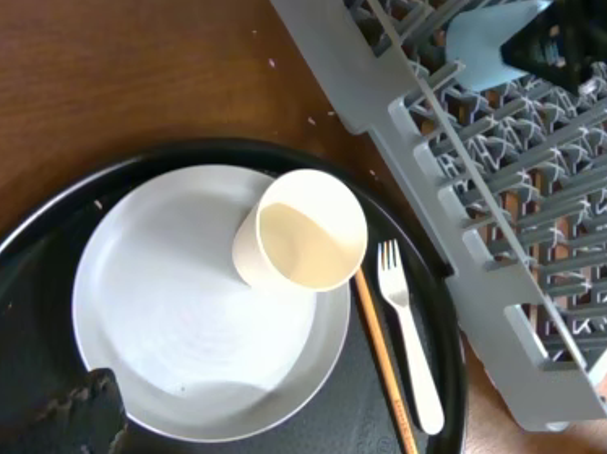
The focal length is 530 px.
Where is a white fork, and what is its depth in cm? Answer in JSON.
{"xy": [390, 265], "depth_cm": 44.3}
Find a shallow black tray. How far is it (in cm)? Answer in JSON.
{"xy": [0, 360], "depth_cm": 30.3}
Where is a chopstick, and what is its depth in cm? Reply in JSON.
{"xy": [375, 336], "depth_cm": 42.3}
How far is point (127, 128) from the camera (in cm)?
37.7
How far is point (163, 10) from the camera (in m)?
0.415
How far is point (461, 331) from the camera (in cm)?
47.6
